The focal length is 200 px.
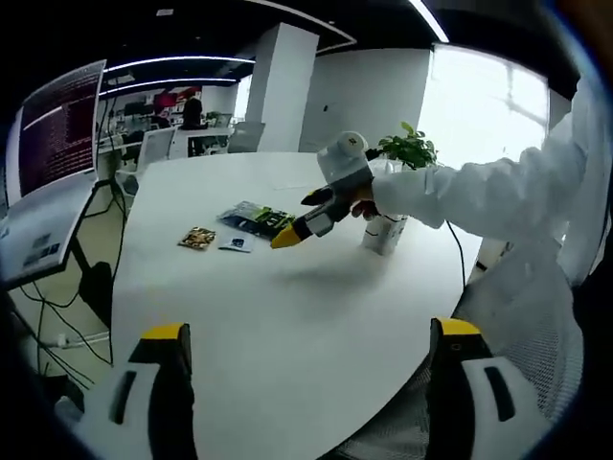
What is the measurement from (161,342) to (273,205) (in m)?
0.465

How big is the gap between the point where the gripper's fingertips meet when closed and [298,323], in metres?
0.133

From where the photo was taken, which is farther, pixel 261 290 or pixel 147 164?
pixel 147 164

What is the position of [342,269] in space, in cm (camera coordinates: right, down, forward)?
(5.4, 6.8, 34.3)

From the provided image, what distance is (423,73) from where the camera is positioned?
177.4cm

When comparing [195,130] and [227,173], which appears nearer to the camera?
[227,173]

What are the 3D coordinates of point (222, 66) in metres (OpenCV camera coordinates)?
(-2.262, -4.184, 3.539)

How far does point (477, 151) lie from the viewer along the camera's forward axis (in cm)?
164.3

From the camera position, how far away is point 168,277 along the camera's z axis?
0.249 meters

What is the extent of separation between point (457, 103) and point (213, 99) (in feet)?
17.213

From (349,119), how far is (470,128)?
189.6cm

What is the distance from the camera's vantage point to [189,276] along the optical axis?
10.38 inches

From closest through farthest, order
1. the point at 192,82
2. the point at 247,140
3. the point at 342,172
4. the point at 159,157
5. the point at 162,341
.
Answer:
the point at 162,341
the point at 342,172
the point at 159,157
the point at 247,140
the point at 192,82

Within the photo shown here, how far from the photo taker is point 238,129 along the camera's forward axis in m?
2.057

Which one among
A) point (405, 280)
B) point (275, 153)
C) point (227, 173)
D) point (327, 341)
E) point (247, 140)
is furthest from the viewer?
point (247, 140)

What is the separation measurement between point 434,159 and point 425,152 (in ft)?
0.349

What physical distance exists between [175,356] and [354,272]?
0.311 meters

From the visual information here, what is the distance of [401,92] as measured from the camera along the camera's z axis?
2.115 metres

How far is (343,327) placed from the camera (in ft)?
0.792

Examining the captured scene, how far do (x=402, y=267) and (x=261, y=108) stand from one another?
2.859 meters

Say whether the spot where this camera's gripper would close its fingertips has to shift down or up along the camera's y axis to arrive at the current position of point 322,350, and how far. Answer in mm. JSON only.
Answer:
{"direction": "down", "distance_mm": 91}

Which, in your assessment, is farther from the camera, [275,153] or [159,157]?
[159,157]

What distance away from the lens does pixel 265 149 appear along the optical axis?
9.121ft

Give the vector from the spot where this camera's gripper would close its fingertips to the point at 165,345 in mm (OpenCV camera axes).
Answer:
(-65, 3, -60)

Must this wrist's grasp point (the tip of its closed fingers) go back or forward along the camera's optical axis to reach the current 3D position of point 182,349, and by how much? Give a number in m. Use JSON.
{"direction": "back", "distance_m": 0.053}

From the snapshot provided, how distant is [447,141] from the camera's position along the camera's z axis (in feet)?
6.263

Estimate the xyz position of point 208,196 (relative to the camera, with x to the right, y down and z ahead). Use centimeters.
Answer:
(-28.1, -9.1, 49.9)
